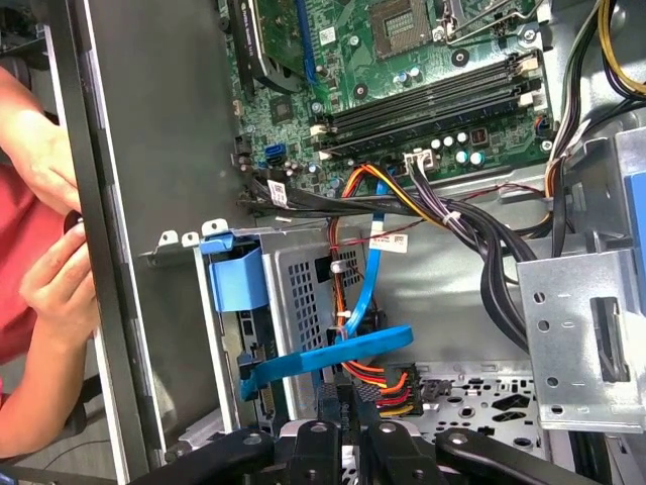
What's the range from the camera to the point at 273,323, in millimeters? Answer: I'd say 217 mm.
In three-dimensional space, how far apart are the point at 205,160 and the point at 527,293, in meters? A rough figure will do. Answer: They're about 0.26 m apart.
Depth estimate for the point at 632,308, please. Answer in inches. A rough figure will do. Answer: The point at 632,308 sits about 5 in away.
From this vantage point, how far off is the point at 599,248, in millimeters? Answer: Close to 180 mm.
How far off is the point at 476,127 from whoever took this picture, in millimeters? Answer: About 278 mm.
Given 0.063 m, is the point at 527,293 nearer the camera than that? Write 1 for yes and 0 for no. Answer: 0
